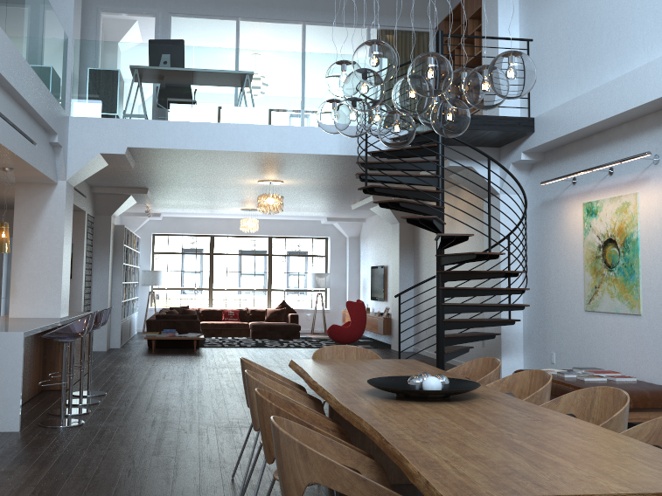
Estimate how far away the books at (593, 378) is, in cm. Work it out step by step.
Endpoints: (576, 377), (607, 379)
Real size ≈ 29.5 cm
Size in the image = √((607 - 576)² + (379 - 377)²) = 31 px
Focal length ≈ 780 px
Distance from the camera = focal length · real size / size in the image = 780 · 29.5 / 31 = 742.3 cm
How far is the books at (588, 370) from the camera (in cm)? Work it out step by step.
Endpoints: (572, 369), (603, 370)
Real size ≈ 32.1 cm
Size in the image = √((603 - 572)² + (370 - 369)²) = 31 px
Distance from the camera = focal length · real size / size in the image = 780 · 32.1 / 31 = 807.7 cm
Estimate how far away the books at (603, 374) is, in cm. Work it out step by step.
Endpoints: (584, 371), (621, 374)
Real size ≈ 36.4 cm
Size in the image = √((621 - 584)² + (374 - 371)²) = 37 px
Distance from the camera = focal length · real size / size in the image = 780 · 36.4 / 37 = 767.4 cm
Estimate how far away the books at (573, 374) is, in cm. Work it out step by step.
Endpoints: (556, 374), (589, 374)
Real size ≈ 32.3 cm
Size in the image = 589 - 556 = 33 px
Distance from the camera = focal length · real size / size in the image = 780 · 32.3 / 33 = 763.5 cm
